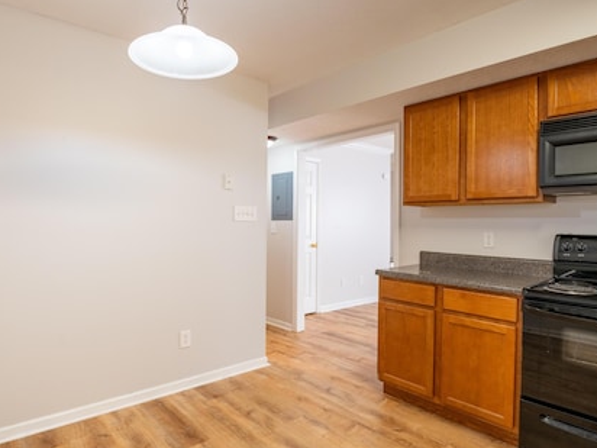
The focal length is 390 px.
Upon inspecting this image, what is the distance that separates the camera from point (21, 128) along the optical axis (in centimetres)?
216

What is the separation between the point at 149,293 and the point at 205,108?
4.76 feet

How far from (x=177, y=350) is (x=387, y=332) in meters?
1.54

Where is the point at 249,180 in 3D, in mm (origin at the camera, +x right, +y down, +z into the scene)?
(-420, -364, 3276)

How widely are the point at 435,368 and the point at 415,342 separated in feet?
0.64

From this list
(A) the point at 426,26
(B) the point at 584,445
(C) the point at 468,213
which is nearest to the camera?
(B) the point at 584,445

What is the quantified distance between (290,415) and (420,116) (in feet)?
7.48

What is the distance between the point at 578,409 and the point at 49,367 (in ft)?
9.46

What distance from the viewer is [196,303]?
2953mm

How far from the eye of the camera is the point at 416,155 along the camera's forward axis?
9.81 feet

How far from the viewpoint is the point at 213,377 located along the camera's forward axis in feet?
9.99

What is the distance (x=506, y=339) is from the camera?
2288 mm

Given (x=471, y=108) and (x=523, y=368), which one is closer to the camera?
(x=523, y=368)

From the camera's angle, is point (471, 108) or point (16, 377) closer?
point (16, 377)

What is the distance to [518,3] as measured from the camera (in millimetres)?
2237

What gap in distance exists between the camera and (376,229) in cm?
622

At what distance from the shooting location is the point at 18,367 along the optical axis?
2167 millimetres

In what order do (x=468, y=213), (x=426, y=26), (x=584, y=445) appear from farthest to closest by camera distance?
(x=468, y=213), (x=426, y=26), (x=584, y=445)

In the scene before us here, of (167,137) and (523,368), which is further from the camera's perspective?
(167,137)

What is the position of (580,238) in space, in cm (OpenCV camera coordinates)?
(166, 9, 247)

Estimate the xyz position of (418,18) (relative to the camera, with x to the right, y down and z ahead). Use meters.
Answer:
(0.69, -1.21, 2.38)

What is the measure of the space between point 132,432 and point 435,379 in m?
1.91

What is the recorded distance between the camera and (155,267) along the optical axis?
8.96 ft
